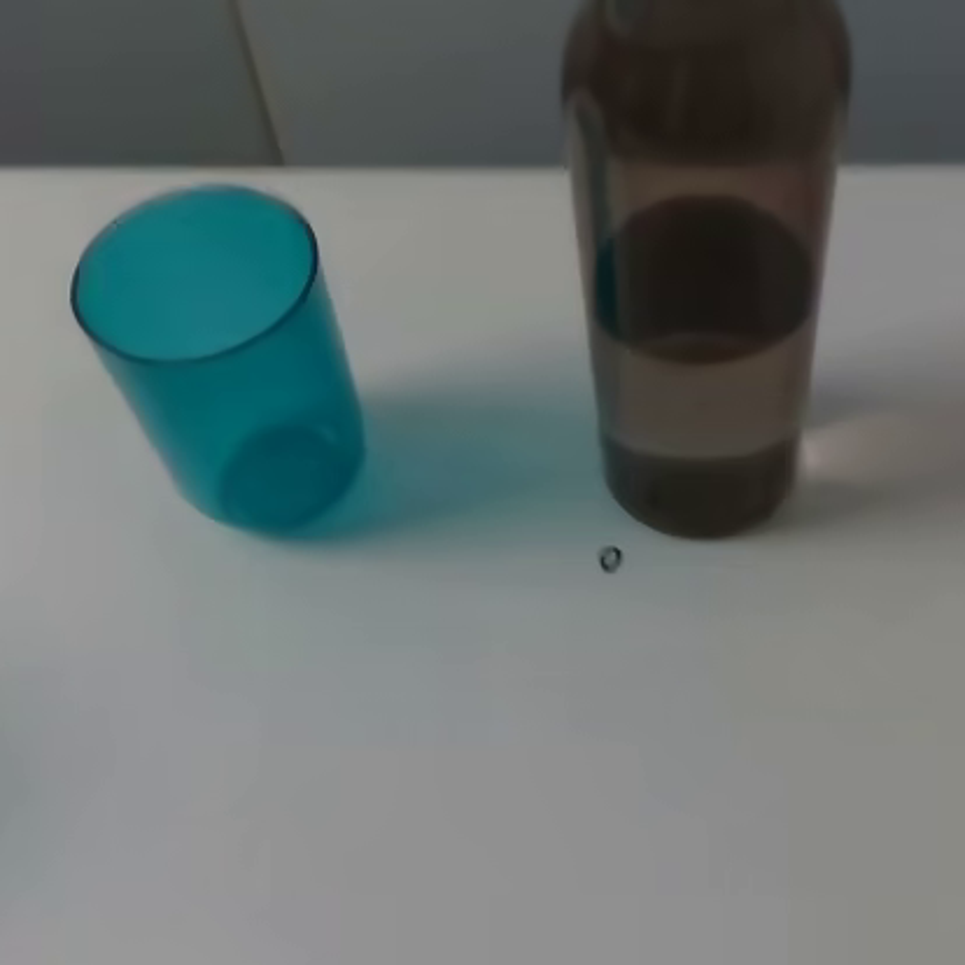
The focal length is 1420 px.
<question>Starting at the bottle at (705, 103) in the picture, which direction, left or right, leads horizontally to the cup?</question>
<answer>Left</answer>
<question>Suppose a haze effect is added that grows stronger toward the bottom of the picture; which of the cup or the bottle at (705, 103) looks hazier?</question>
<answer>The cup</answer>
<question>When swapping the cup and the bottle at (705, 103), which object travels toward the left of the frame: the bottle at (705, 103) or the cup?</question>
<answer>The bottle</answer>
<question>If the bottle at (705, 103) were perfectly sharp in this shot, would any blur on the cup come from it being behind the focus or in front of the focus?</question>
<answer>Behind the focus</answer>
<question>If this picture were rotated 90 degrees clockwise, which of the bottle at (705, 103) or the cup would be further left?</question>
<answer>The cup</answer>
